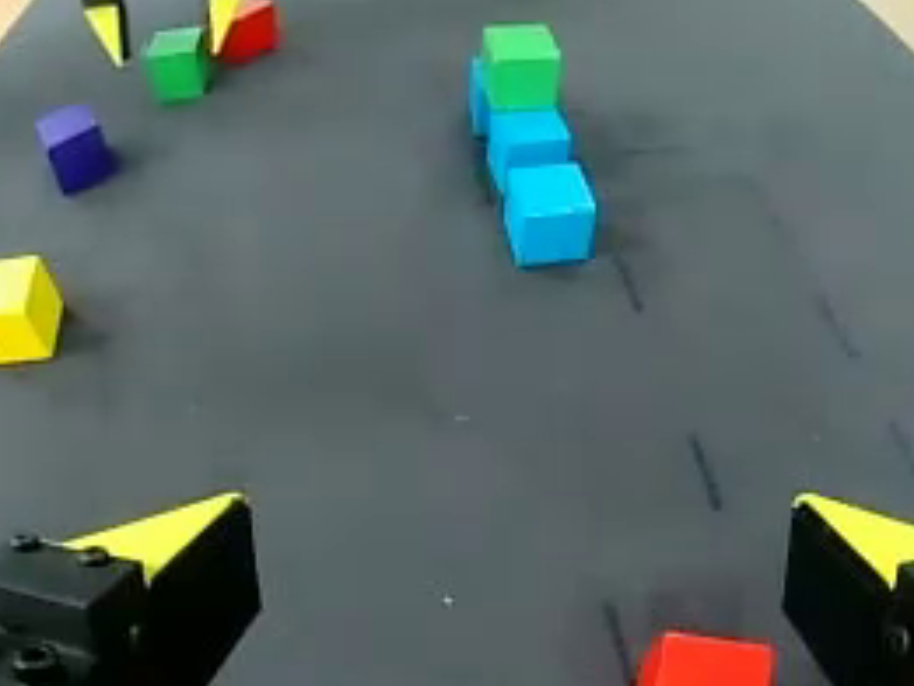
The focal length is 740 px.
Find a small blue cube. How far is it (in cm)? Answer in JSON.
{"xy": [544, 204], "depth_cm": 29.1}
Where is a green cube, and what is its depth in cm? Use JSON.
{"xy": [520, 54], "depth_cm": 31.7}
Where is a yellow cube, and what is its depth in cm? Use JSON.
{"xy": [15, 306], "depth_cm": 22.1}
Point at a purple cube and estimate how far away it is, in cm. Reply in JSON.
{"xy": [78, 148], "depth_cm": 30.1}
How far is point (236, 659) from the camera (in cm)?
17.8
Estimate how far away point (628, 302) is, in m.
0.296
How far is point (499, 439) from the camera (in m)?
0.246
